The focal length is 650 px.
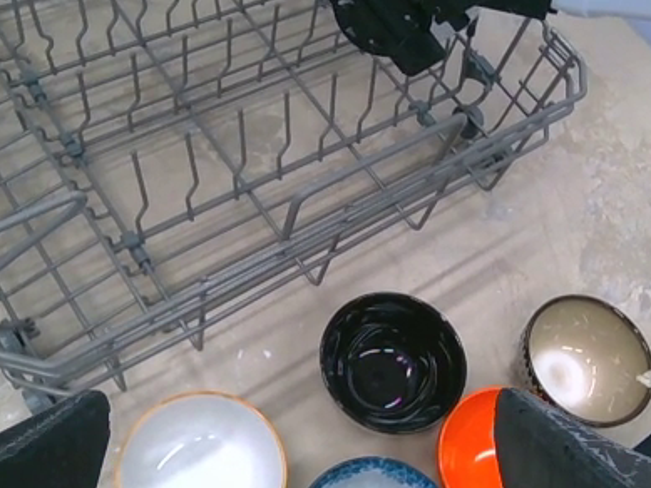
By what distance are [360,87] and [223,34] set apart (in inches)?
5.97

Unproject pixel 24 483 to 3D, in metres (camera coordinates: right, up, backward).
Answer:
(-0.049, -0.039, -0.104)

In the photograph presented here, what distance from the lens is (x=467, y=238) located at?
623 millimetres

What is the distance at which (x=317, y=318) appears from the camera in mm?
554

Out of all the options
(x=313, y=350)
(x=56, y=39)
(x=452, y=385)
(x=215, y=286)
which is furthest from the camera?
(x=56, y=39)

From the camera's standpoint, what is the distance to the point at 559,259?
630 mm

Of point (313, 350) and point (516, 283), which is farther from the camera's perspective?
point (516, 283)

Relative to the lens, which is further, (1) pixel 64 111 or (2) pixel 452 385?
(1) pixel 64 111

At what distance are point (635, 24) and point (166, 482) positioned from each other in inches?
30.59

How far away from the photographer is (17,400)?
0.48m

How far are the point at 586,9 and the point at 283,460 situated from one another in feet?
1.08

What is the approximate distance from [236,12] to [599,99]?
41.9 centimetres

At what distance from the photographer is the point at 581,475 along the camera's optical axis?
0.09m

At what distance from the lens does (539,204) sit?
66.1 centimetres

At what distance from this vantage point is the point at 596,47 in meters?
0.80

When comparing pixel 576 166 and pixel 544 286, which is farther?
pixel 576 166

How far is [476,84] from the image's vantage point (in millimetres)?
725

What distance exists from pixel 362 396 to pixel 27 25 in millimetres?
482

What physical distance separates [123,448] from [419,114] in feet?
1.37

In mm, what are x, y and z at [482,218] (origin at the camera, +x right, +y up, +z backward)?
(154, 25, -639)

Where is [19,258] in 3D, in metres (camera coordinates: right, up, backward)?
(-0.249, -0.012, -0.531)

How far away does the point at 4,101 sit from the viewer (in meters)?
0.58

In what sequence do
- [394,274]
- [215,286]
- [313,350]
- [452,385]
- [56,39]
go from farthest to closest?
[56,39], [394,274], [313,350], [452,385], [215,286]
